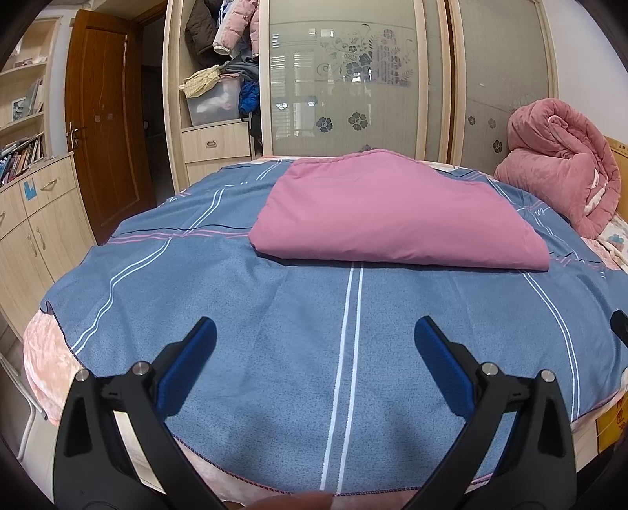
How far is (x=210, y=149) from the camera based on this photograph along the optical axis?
3.975ft

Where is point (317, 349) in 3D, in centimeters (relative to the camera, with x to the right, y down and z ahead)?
(0.2, 9.4, 21.4)

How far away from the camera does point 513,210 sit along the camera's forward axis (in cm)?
35.6

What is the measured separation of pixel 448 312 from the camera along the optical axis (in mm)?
248

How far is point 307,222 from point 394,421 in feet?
0.869

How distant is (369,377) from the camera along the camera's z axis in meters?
0.189

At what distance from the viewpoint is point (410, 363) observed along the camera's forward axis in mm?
196

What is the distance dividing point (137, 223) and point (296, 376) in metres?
0.521

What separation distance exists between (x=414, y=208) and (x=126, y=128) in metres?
2.293

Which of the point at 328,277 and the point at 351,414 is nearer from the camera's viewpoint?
the point at 351,414

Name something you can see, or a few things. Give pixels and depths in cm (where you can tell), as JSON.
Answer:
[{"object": "folded pink cloth", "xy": [397, 214], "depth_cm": 32.8}, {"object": "cabinet", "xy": [31, 220]}, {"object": "rolled pink quilt", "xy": [564, 164]}]

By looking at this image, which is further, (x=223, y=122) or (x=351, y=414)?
(x=223, y=122)

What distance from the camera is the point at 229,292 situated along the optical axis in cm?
26.7

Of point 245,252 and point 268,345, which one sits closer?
point 268,345

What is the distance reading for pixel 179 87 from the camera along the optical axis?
39.49 inches

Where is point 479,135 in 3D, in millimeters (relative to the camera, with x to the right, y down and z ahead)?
(904, -631, 989)

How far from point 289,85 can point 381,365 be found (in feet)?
3.942

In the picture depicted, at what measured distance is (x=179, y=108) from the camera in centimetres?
107.1
